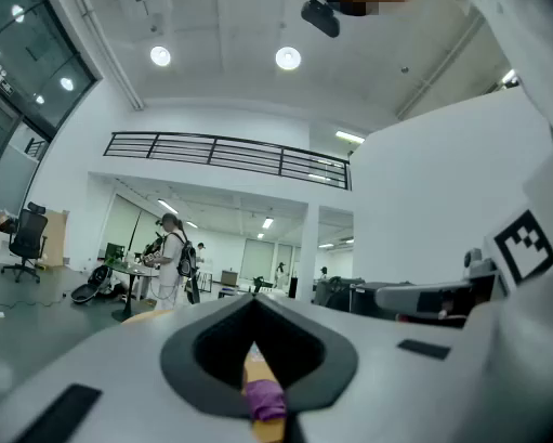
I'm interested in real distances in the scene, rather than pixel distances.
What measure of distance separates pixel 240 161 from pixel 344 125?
9.909ft

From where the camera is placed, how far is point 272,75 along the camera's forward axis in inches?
135.63

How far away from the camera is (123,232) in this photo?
4.019 metres

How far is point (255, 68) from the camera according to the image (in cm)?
326.2

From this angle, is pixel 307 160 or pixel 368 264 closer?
pixel 368 264

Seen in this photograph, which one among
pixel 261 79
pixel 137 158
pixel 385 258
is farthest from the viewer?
pixel 261 79

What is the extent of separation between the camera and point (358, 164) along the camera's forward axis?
3.102m

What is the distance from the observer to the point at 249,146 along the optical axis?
130.34 inches

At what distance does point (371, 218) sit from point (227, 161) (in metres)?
2.926

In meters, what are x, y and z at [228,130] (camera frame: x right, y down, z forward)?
(-1.081, -2.155, 3.394)

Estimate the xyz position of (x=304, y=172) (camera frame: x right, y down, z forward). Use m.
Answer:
(0.608, -1.025, 3.366)

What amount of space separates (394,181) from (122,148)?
18.437 feet

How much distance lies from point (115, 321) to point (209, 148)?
11.462ft

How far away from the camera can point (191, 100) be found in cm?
324.3

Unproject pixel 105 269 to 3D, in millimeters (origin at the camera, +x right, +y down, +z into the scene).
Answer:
(-2576, 788, 1653)

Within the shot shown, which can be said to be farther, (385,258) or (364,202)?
(364,202)

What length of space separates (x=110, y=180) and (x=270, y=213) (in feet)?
15.160

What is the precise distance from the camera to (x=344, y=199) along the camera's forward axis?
3.181 meters

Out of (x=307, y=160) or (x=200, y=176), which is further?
(x=307, y=160)

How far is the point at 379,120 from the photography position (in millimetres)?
4068

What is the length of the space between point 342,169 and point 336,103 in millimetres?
2023

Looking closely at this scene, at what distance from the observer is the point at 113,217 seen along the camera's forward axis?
346.6cm

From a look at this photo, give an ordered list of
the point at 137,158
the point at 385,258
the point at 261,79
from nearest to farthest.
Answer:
1. the point at 385,258
2. the point at 137,158
3. the point at 261,79
